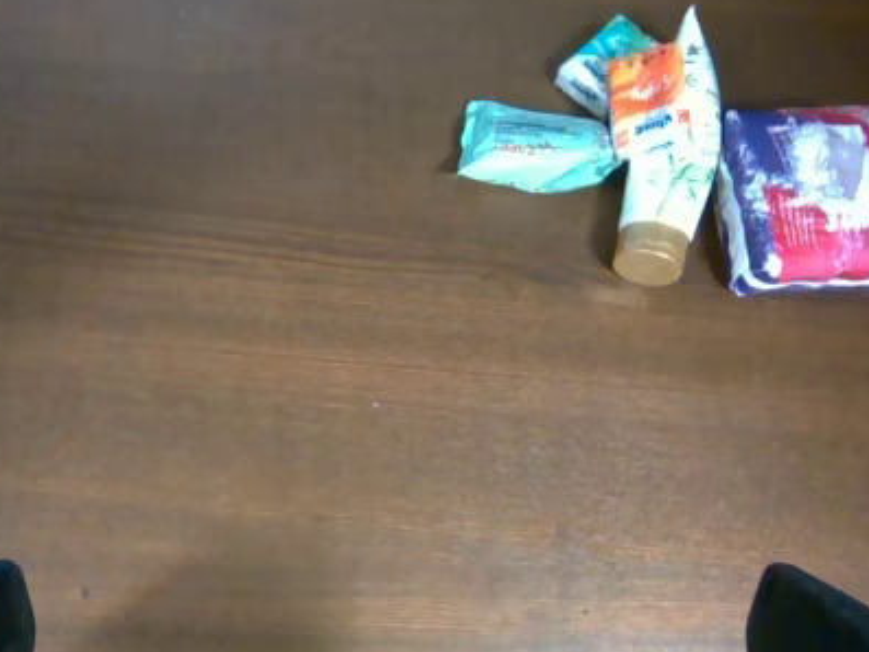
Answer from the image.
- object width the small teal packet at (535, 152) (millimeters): 57
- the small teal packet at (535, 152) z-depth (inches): 20
